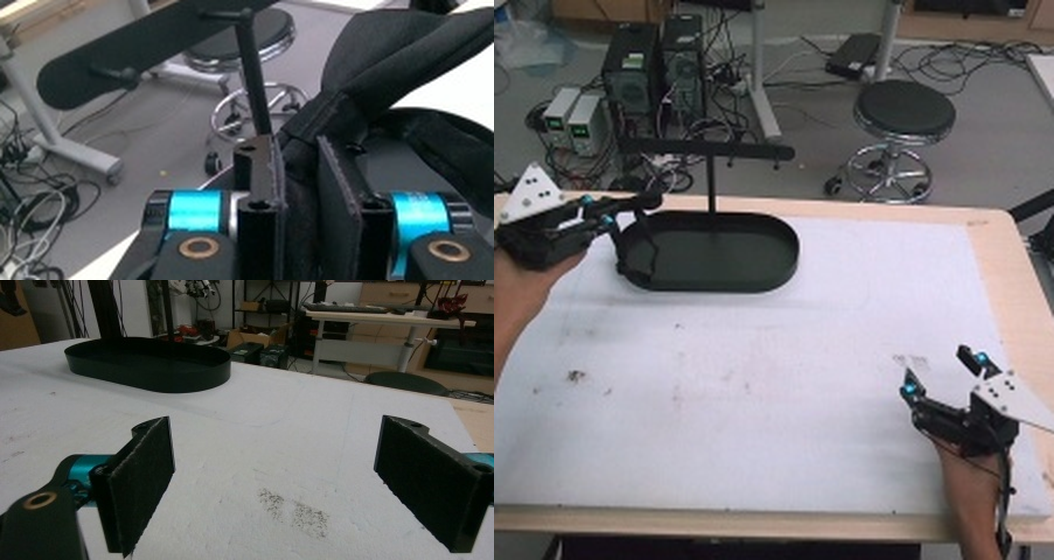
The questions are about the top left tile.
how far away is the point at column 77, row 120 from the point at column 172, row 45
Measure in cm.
Roughly 194.7 cm
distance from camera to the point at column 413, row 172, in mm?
Roughly 381 mm
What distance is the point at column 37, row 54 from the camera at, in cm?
Roughly 167.2 cm
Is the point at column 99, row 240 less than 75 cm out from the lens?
No
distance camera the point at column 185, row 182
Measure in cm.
Roughly 150.6 cm
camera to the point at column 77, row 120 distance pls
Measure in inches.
Roughly 80.7 in
